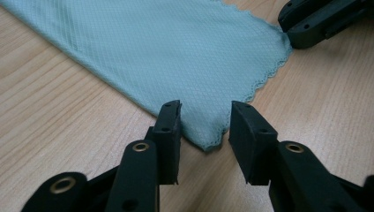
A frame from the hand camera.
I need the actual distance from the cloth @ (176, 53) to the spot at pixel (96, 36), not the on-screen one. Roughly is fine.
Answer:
roughly 7 cm
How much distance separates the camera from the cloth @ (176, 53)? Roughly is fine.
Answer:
roughly 14 cm
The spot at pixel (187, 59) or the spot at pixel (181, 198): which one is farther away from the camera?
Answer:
the spot at pixel (187, 59)
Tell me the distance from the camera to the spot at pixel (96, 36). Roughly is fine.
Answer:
roughly 15 cm
